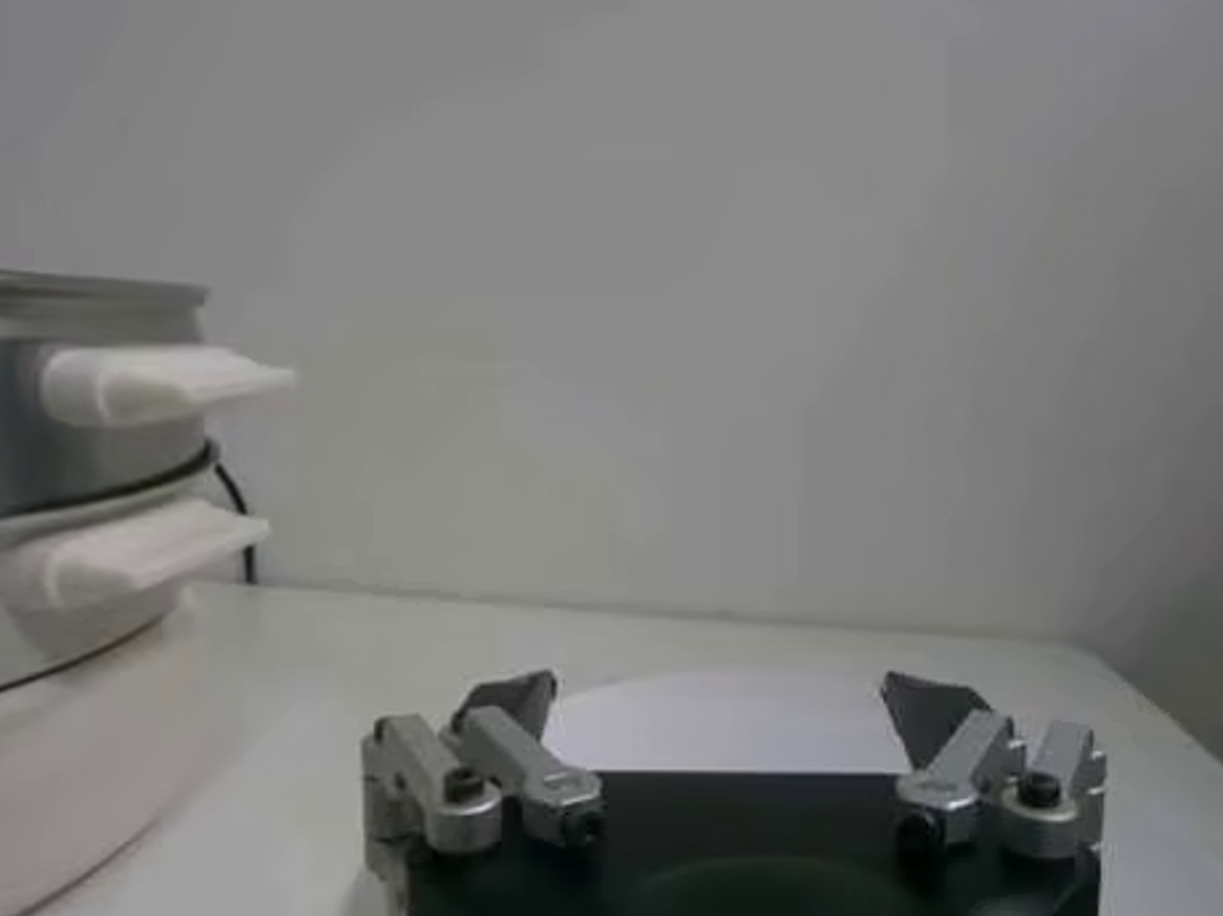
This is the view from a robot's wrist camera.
How long is the white handle at (107,386), measured along its longest visible side? A rough figure will do. Use a full sentence.
Answer: The physical length of the white handle at (107,386) comes to roughly 91 millimetres.
Estimate the distance between the camera and the white handle at (107,386). A rough figure will do. Use a full sentence.
Answer: The estimated depth of the white handle at (107,386) from the camera is 279 millimetres.
